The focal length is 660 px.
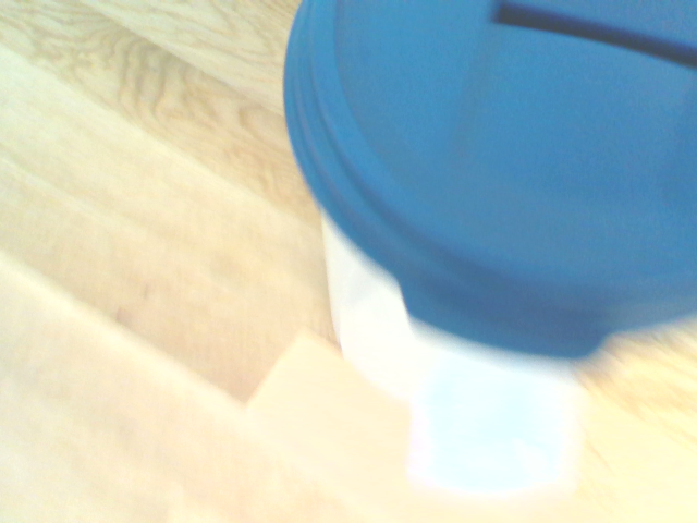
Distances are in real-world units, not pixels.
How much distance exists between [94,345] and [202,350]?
5.6 centimetres

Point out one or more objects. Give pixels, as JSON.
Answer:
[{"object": "blue lid", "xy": [491, 162]}]

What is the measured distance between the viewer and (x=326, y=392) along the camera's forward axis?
33.9 cm

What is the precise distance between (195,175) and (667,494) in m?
0.296

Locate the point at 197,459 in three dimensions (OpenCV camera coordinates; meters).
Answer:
(-0.075, 0.101, 0.328)

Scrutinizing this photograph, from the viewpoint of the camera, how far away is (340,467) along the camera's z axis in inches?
12.87

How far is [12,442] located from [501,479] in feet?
0.794

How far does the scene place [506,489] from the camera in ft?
1.063

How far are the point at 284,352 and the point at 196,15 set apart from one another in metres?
0.221

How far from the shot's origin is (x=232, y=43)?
16.19 inches

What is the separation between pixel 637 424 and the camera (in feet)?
1.086

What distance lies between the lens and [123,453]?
32.9 cm

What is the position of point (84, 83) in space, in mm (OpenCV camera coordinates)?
(-159, -103, 399)

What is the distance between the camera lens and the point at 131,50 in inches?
16.03

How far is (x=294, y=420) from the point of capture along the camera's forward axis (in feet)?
1.097
